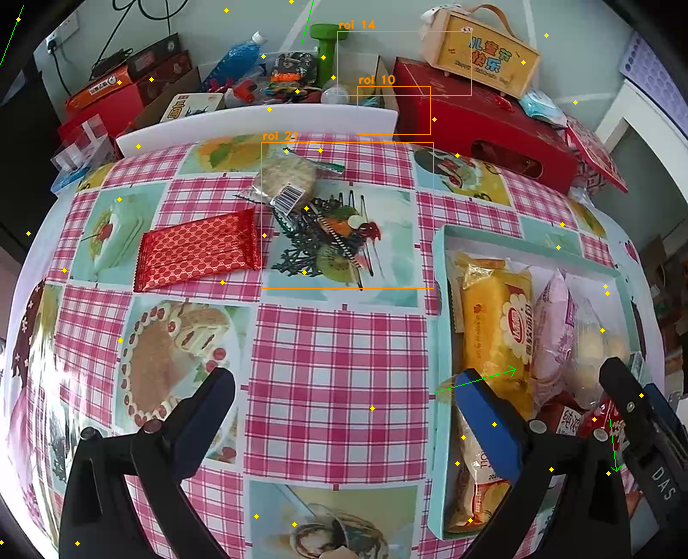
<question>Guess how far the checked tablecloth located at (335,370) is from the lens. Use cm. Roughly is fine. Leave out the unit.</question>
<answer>17</answer>
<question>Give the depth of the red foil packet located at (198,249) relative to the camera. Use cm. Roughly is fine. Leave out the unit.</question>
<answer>19</answer>
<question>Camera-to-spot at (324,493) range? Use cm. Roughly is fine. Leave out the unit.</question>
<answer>14</answer>
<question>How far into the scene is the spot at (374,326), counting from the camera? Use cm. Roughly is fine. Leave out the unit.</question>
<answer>19</answer>
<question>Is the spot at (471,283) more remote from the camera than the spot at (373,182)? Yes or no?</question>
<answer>No.</answer>
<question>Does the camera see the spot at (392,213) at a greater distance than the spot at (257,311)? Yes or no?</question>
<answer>Yes.</answer>
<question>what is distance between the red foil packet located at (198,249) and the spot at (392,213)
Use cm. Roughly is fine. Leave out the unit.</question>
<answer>17</answer>
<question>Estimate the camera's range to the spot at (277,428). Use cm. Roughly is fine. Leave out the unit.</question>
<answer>15</answer>
